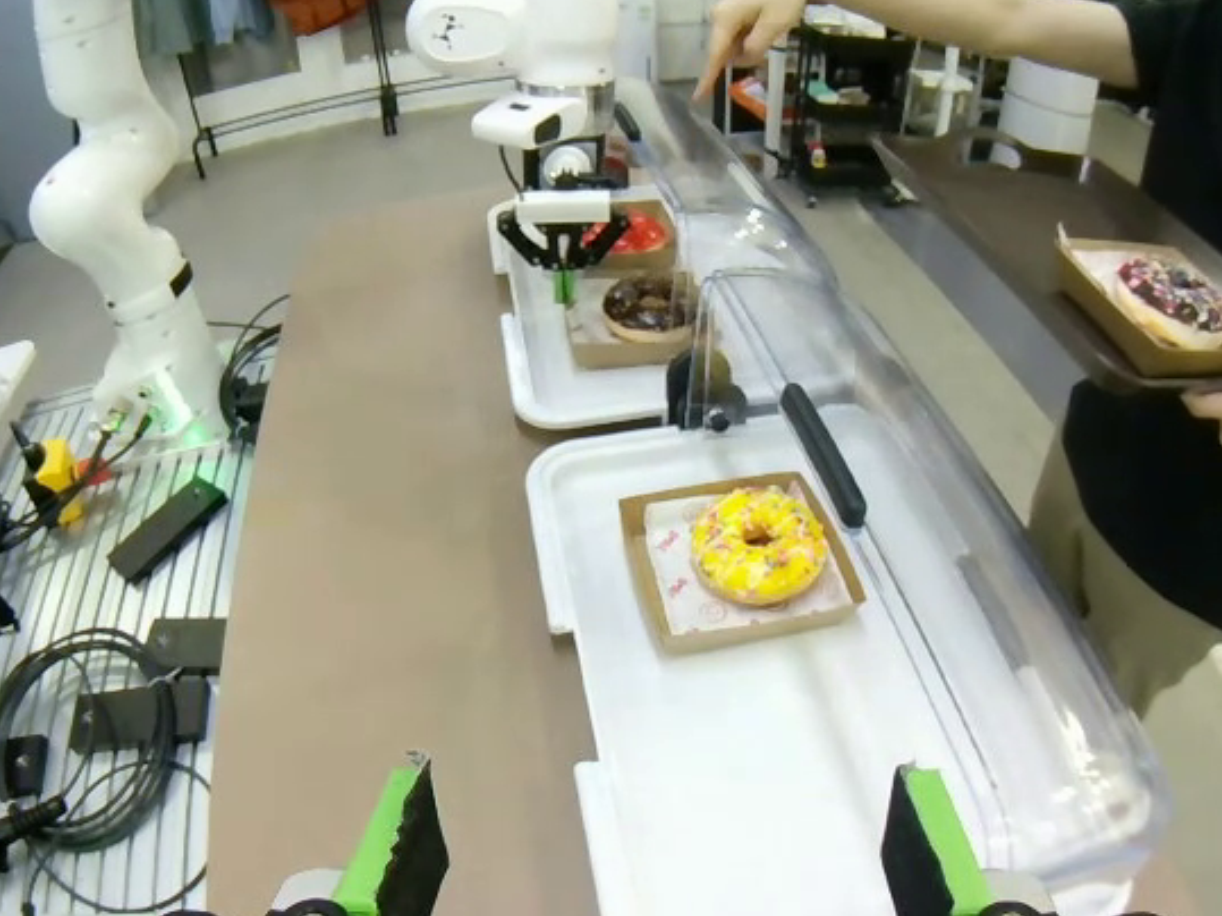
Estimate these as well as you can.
How broad is the yellow donut?
Around 9.3 cm.
Please tell me the depth of the box located at (778, 622) as seen from the camera.
Around 52.7 cm.
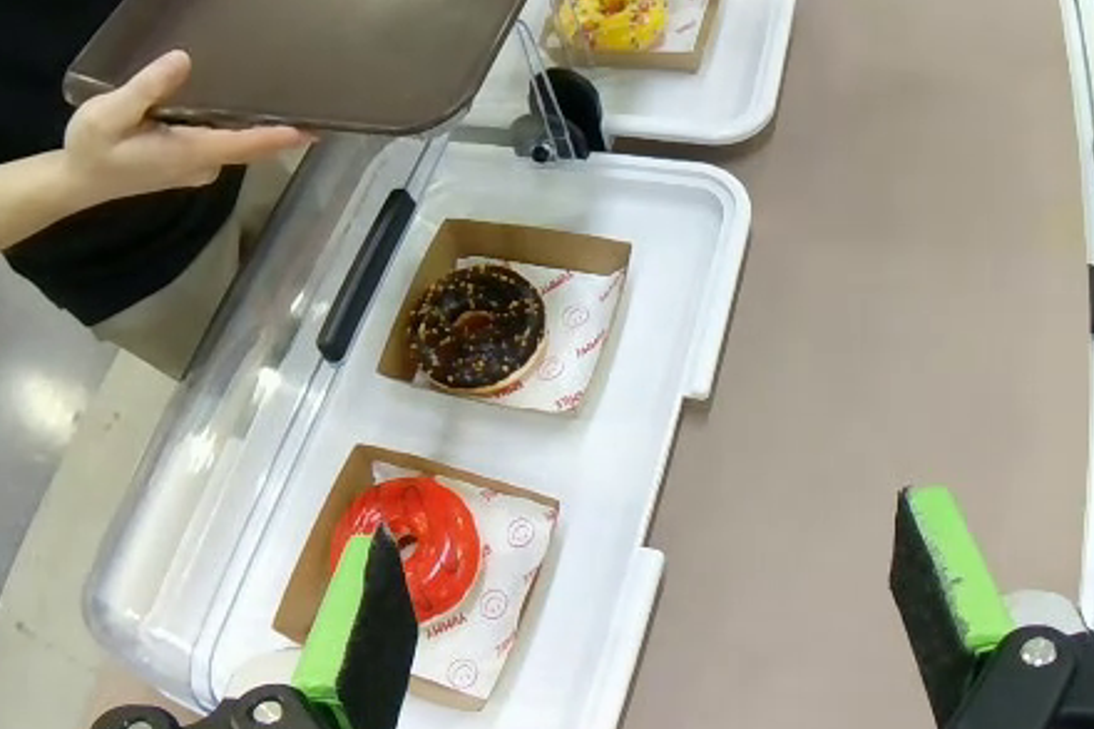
How broad is the chocolate donut located at (478, 327)?
Around 8.9 cm.
Please tell me the depth of the chocolate donut located at (478, 327) as seen from the camera.
Around 58.7 cm.
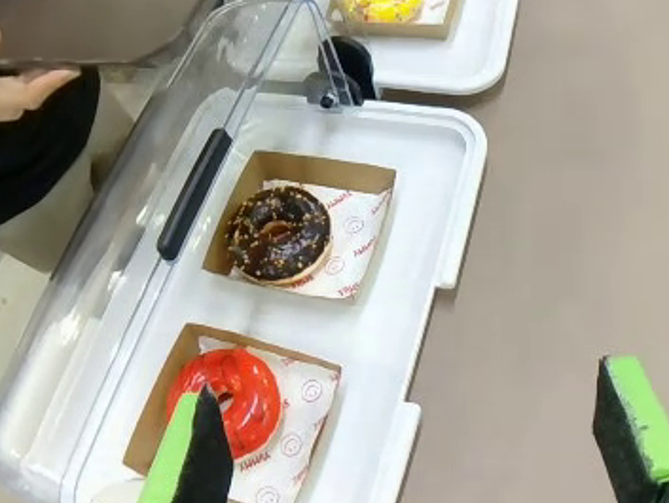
Please tell me the depth of the red donut located at (237, 376) as seen from the camera.
Around 50.8 cm.
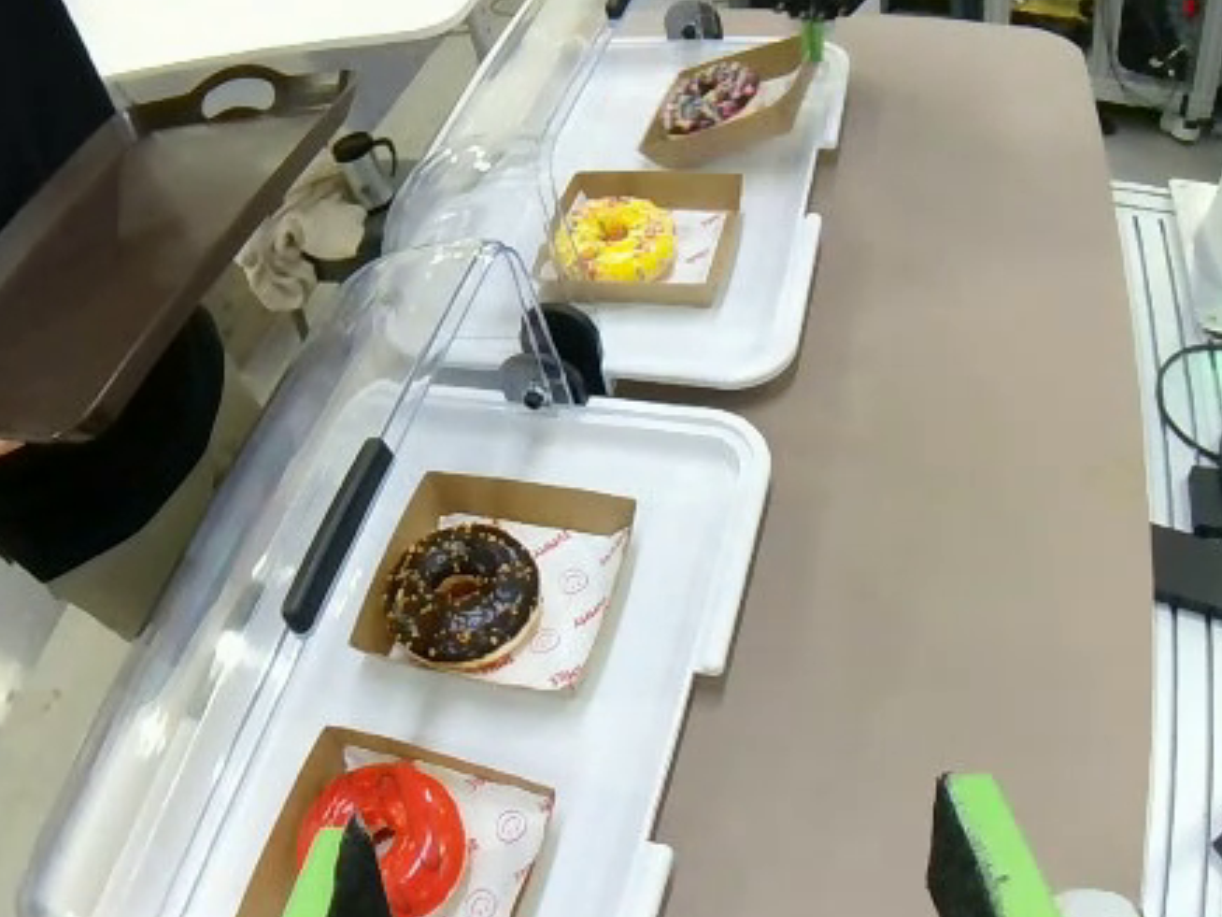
Please tell me the depth of the chocolate donut located at (463, 593) as seen from the camera.
Around 58.7 cm.
